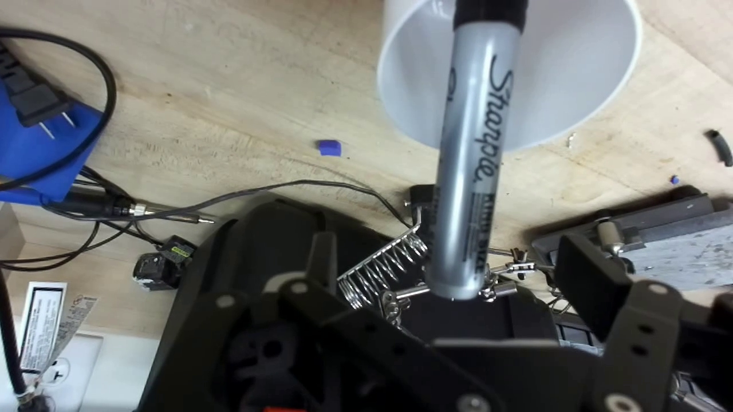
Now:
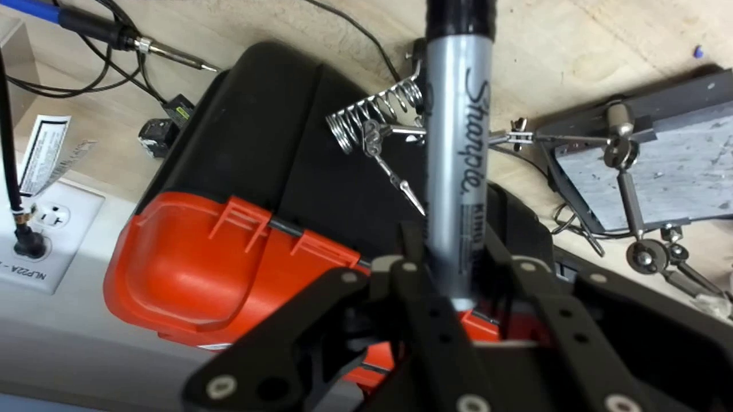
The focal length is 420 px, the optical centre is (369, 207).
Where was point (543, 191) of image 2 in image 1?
[538, 274]
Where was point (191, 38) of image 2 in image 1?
[186, 198]
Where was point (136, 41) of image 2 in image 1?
[131, 209]
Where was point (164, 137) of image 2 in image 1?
[161, 274]
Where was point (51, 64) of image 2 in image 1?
[38, 224]
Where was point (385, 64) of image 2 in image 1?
[382, 203]
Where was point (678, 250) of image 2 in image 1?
hidden
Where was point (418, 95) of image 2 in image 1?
[423, 248]
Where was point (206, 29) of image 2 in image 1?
[202, 191]
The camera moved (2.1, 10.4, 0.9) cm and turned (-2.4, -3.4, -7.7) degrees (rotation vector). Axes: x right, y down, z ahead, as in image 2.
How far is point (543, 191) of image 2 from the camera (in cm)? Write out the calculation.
Same point in image 1: (538, 274)
Lens distortion: small
Corrected for the turn = (538, 274) rotated by (2.4, 3.4, 7.7) degrees = (557, 282)
Disparity in y = 282 - 191 = 91 px
Pixels from centre = 282 - 207 = 75 px
Depth = (focal length * move down - pixels from centre * move ahead) / disparity = (420 * 10.4 - 75 * 0.9) / 91 = (4368 - 67.5) / 91 = 4300.5 / 91 = 47.3 cm
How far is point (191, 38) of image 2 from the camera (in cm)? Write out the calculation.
Same point in image 1: (186, 198)
Lens distortion: small
Corrected for the turn = (186, 198) rotated by (2.4, 3.4, 7.7) degrees = (218, 159)
Disparity in y = 159 - 38 = 121 px
Pixels from centre = 159 - 207 = -48 px
Depth = (focal length * move down - pixels from centre * move ahead) / disparity = (420 * 10.4 - (-48) * 0.9) / 121 = (4368 - (-43.2)) / 121 = 4411.2 / 121 = 36.5 cm
